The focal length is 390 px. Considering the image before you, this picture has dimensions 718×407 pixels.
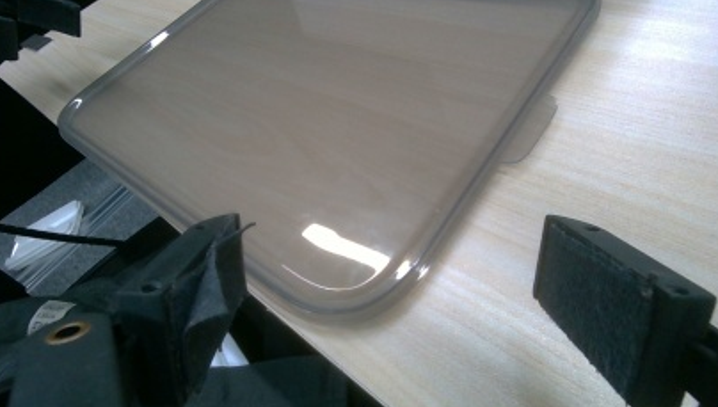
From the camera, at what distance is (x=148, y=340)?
63 millimetres

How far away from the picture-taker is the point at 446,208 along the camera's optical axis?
6.43 inches

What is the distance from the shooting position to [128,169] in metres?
0.236

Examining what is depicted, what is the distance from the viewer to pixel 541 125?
176mm

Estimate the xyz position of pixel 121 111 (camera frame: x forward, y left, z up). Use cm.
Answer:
(27.9, 17.4, 6.8)

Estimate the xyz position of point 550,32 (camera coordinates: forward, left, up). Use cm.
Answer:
(21.1, -10.4, 9.3)

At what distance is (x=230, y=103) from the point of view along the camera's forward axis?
249 millimetres

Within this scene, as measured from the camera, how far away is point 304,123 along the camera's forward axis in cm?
21.9

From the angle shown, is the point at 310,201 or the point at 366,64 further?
the point at 366,64

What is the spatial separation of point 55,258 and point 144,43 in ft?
3.538

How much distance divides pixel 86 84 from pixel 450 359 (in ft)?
1.183

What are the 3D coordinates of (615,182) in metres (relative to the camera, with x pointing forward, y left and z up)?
(0.151, -0.100, 0.008)

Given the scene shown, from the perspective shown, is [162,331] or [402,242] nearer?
[162,331]

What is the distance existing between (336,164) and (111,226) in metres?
1.136

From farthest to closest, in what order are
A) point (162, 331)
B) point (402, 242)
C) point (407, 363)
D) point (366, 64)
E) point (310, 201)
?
point (366, 64), point (310, 201), point (402, 242), point (407, 363), point (162, 331)

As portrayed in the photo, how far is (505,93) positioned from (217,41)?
0.749 feet

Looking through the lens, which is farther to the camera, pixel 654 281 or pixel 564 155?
pixel 564 155

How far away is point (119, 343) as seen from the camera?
0.201 feet

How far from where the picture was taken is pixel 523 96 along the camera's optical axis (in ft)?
0.620

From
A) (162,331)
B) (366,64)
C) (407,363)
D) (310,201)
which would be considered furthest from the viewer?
(366,64)

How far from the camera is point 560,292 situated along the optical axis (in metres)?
0.088

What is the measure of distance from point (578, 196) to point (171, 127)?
0.236 m

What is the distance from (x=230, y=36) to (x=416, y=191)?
0.224 meters
